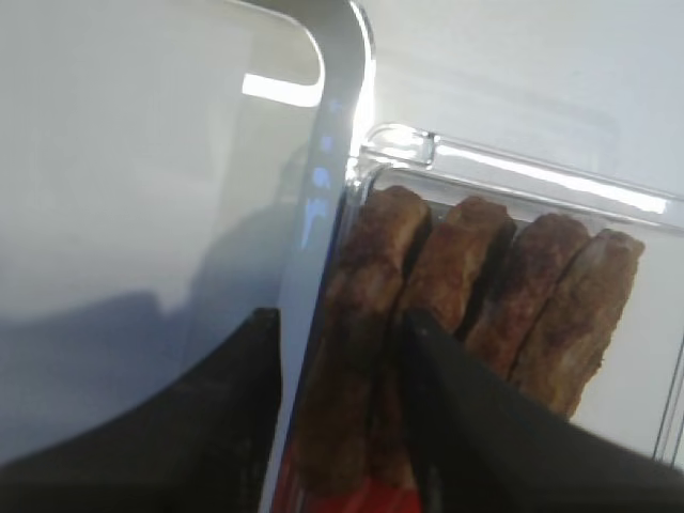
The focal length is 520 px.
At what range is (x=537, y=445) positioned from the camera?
0.210 ft

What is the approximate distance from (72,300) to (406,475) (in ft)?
0.390

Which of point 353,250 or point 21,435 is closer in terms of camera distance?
point 353,250

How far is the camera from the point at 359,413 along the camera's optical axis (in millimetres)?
126

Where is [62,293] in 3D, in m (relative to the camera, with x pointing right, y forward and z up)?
(-0.092, 0.171, -0.017)

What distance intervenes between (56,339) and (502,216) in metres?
0.147

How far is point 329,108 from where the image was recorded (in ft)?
0.608

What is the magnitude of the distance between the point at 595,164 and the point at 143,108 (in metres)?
0.179

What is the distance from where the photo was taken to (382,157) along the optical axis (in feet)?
0.610

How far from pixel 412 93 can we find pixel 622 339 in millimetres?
147

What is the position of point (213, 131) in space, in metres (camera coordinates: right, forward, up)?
(-0.045, 0.178, 0.037)

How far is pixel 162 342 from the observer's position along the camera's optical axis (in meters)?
0.181

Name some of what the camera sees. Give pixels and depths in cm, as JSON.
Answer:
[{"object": "patty", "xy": [358, 354], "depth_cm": 12.5}]

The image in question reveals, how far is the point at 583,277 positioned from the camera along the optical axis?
15.7 cm

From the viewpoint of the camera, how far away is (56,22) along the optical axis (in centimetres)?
16.3

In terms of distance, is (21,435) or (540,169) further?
(540,169)

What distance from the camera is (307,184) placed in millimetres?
188

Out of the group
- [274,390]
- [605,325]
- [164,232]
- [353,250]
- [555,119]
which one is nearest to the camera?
[274,390]
